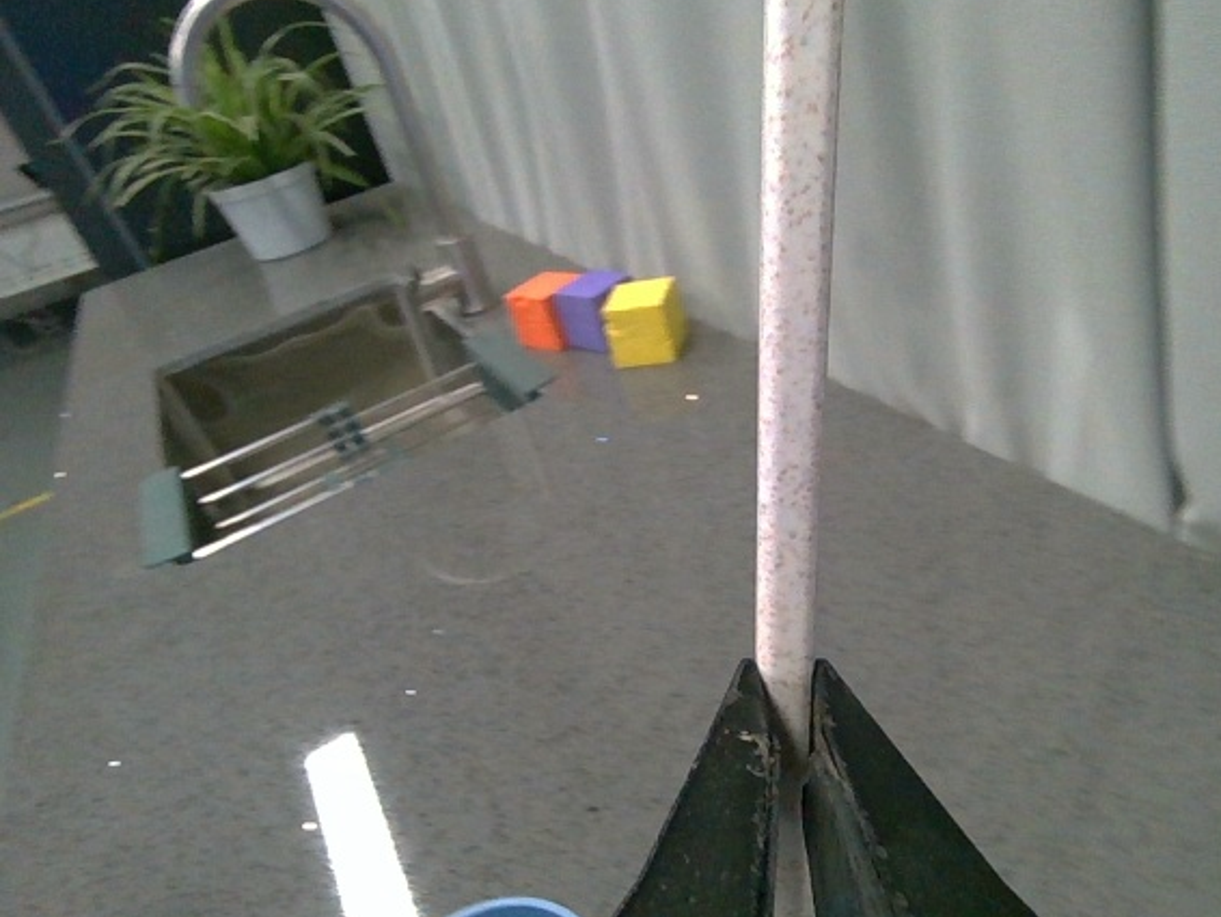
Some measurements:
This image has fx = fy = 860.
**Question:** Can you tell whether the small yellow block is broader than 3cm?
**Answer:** yes

